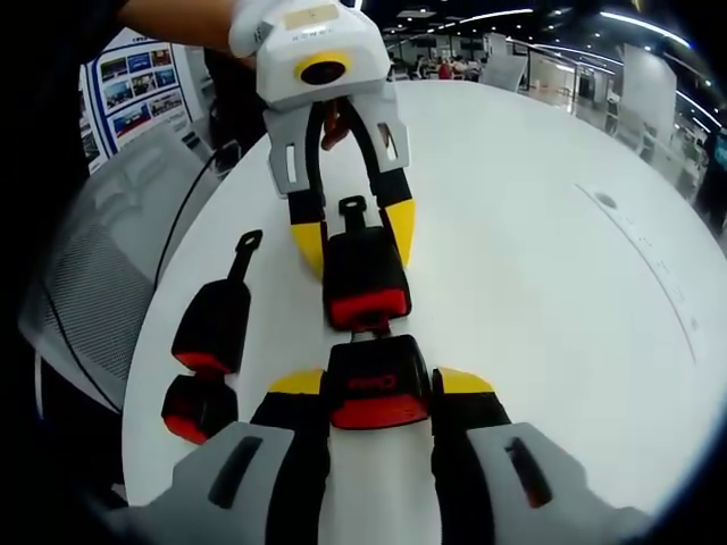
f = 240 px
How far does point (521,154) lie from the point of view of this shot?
approx. 303mm
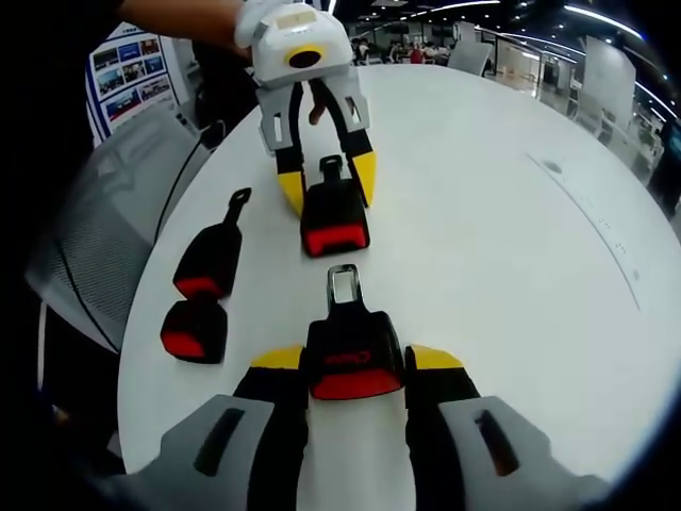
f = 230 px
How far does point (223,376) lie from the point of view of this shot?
approx. 126mm
